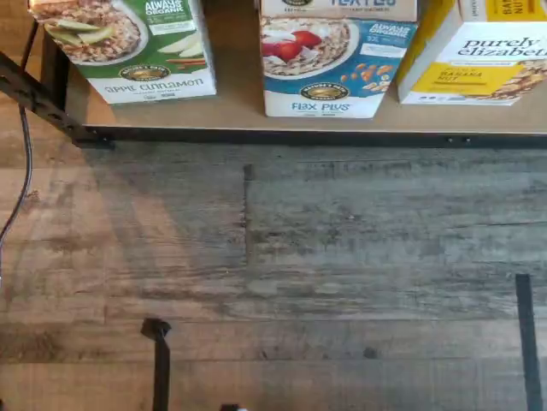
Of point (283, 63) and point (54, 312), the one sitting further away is point (54, 312).
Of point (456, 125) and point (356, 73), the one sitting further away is point (456, 125).
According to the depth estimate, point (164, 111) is 60 cm from the camera.
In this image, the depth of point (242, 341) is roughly 65 cm.
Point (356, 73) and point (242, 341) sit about 36 cm from each other.
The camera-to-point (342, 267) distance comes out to 66 cm.
